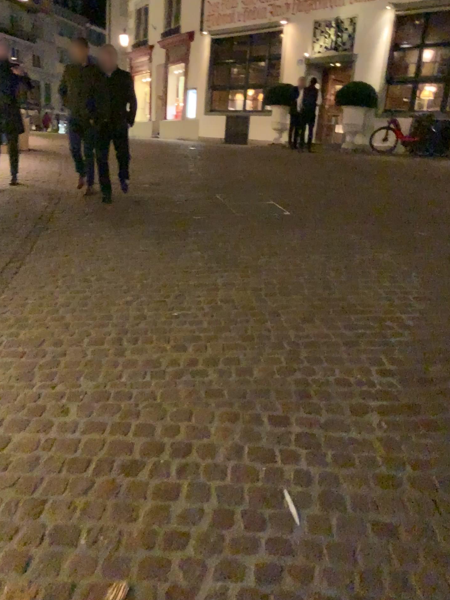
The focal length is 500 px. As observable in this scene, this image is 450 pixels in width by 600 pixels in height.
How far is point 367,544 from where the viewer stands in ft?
5.29

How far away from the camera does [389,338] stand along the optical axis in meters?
2.96

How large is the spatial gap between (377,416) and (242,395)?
2.03 feet

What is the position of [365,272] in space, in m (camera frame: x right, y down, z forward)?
(1.13, -0.22, 4.02)

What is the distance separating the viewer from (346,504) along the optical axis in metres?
1.77

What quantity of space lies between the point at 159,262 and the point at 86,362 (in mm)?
1617

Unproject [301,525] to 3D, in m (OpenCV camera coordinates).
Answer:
(0.25, 0.75, 1.67)

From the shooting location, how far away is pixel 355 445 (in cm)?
207

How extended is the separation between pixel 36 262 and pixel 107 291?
0.89m

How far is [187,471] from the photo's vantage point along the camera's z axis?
1893 millimetres

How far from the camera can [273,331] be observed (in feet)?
9.86

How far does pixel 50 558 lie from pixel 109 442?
547mm

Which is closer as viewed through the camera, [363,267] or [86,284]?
[86,284]

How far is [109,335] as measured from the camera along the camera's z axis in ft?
9.51

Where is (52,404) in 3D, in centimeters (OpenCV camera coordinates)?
(-78, 47, 227)

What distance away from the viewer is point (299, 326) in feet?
10.1

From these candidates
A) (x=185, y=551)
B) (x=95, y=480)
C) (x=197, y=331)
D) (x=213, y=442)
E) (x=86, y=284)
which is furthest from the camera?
(x=86, y=284)

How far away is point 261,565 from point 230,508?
242 millimetres

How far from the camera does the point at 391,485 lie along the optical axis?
186 cm

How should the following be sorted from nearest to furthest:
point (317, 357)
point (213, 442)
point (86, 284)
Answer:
point (213, 442)
point (317, 357)
point (86, 284)

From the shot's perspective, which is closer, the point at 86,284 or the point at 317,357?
the point at 317,357

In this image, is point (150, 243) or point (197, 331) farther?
point (150, 243)

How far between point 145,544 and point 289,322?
1.80 meters
